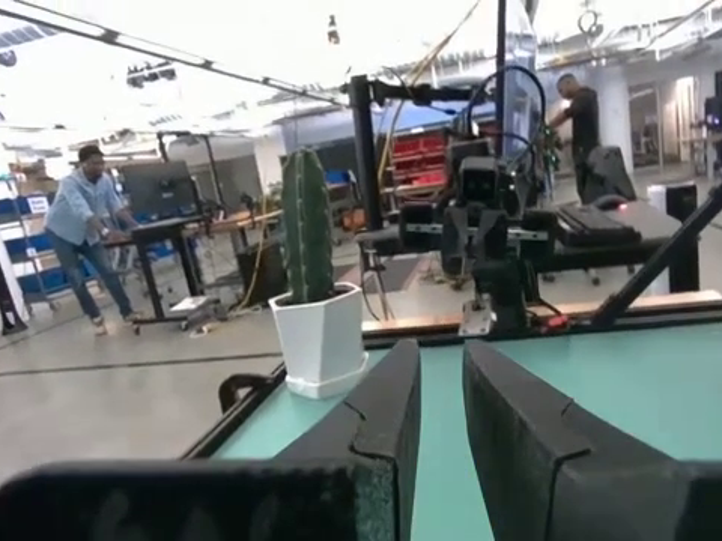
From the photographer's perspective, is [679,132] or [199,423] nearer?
[199,423]

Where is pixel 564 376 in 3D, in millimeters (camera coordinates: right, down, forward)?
(266, 138, 614)

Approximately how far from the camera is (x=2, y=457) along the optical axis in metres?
2.70

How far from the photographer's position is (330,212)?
0.71 metres

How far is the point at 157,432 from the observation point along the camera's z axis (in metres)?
2.65

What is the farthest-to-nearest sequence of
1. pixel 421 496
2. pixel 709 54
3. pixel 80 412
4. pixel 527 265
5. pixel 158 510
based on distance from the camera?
pixel 709 54 → pixel 80 412 → pixel 527 265 → pixel 421 496 → pixel 158 510

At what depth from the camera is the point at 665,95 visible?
4.50 metres

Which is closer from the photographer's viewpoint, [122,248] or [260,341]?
[260,341]

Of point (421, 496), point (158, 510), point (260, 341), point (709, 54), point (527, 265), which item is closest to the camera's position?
point (158, 510)

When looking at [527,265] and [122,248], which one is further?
[122,248]

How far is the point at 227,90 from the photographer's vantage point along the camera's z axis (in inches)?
211.09

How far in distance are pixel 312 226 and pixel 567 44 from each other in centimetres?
481.2

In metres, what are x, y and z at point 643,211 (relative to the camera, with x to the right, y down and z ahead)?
(0.784, -0.166, 1.295)

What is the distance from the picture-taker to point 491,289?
771 mm

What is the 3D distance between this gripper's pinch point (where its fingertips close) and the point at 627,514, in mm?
67

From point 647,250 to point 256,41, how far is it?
4775 millimetres

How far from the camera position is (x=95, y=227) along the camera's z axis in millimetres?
4130

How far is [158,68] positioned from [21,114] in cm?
158.9

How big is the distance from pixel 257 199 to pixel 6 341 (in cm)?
296.2

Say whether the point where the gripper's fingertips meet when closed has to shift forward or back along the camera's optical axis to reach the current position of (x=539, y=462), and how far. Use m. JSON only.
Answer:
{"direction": "back", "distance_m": 0.047}

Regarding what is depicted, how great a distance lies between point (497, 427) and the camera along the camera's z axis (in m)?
0.08

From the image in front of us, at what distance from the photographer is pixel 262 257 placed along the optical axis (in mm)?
4784

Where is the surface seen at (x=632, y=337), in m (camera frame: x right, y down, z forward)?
(0.399, 0.098, 0.685)

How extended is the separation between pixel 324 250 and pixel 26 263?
6068 mm

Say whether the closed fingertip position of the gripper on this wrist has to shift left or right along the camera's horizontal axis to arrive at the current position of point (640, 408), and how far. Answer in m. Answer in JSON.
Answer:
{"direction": "right", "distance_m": 0.290}

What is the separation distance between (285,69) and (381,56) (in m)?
1.02

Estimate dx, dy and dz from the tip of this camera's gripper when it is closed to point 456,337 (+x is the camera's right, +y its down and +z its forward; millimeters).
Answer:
(139, 90, 681)
